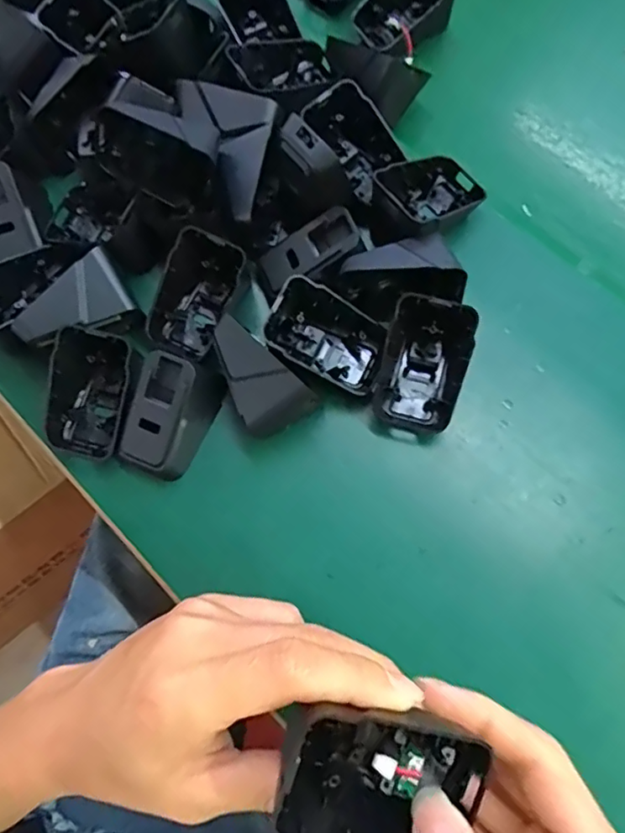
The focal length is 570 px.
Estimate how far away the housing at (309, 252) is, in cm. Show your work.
Edges: (262, 286), (356, 224)
True span ≈ 6.5 cm
Span in the image = √((356 − 262)² + (286 − 224)²) = 113 px
Distance = focal length × true span ÷ span in the image = 570 × 6.5 ÷ 113 = 32.8 cm
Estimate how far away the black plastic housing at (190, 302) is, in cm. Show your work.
Edges: (218, 237), (172, 352)
True span ≈ 7.2 cm
Span in the image = √((218 − 172)² + (352 − 237)²) = 124 px
Distance = focal length × true span ÷ span in the image = 570 × 7.2 ÷ 124 = 33.1 cm
